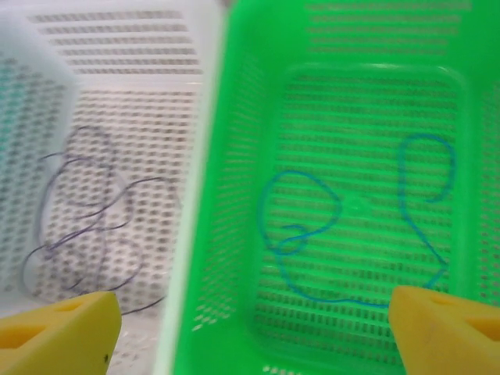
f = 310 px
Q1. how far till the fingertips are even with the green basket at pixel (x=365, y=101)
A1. Approximately 255mm.

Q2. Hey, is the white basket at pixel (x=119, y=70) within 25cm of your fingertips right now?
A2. no

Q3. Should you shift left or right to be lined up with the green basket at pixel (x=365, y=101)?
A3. The answer is right.

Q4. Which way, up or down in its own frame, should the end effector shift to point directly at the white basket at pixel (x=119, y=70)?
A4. Shift up.

